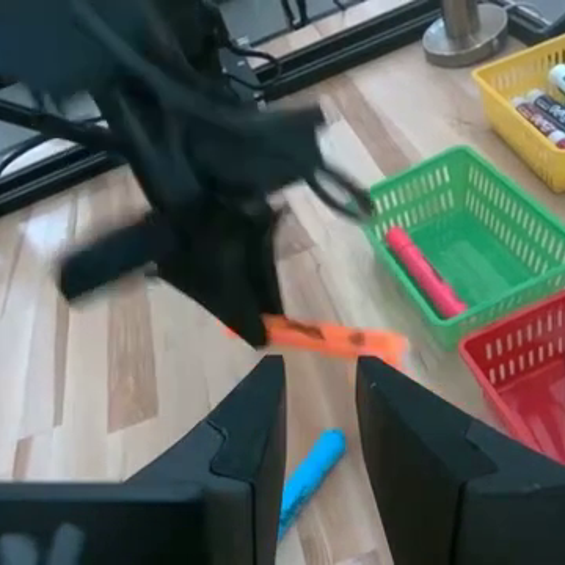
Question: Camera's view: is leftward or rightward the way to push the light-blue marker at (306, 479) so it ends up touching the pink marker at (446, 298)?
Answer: rightward

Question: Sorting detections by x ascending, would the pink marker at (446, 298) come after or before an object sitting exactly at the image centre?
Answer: after

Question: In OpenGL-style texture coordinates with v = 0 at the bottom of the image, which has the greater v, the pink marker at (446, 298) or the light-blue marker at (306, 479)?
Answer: the pink marker

